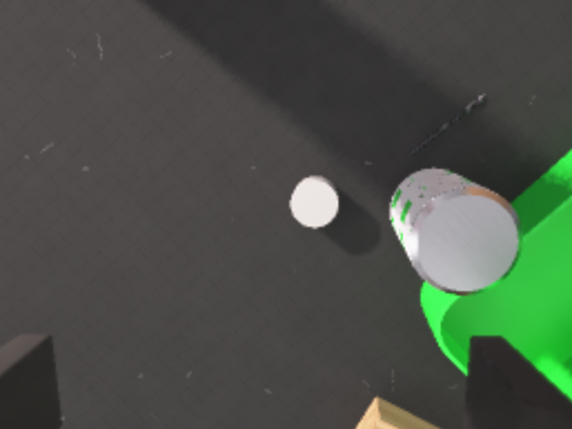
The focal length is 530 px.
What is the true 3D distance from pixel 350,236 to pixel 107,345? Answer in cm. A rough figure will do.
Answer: Roughly 24 cm.
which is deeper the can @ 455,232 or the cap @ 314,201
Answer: The cap.
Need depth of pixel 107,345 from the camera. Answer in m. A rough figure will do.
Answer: Roughly 0.47 m.
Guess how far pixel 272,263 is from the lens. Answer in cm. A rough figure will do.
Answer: Roughly 45 cm.
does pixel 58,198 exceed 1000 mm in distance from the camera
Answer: No.
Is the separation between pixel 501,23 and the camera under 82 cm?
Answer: Yes.
